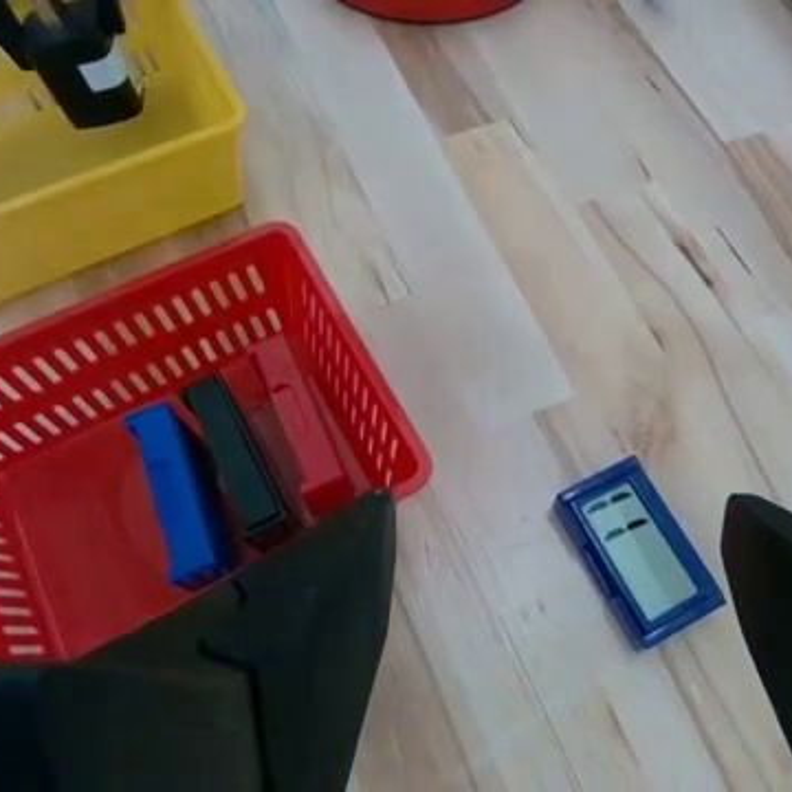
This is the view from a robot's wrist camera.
camera depth of the blue rectangle at x=658, y=608	25.4 centimeters
the blue rectangle at x=658, y=608 aperture needed	3.5 centimeters
the blue rectangle at x=658, y=608 max extent	6.2 centimeters
